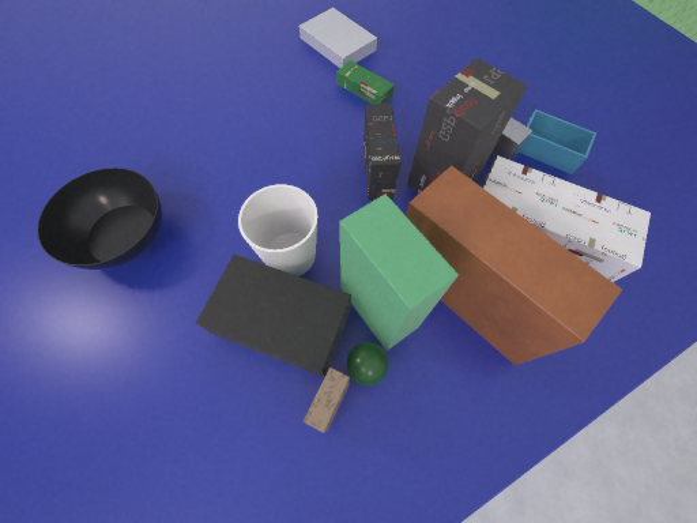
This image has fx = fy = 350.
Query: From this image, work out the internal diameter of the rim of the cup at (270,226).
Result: approximately 7.3cm
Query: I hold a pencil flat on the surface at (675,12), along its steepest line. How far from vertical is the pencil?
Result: approximately 0°
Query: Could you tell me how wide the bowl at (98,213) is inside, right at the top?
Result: approximately 12.5cm
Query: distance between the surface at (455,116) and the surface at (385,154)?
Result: approximately 9.0cm
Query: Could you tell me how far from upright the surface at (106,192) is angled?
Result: approximately 32°
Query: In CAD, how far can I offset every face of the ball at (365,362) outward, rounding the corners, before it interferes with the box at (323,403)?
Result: approximately 0.5cm
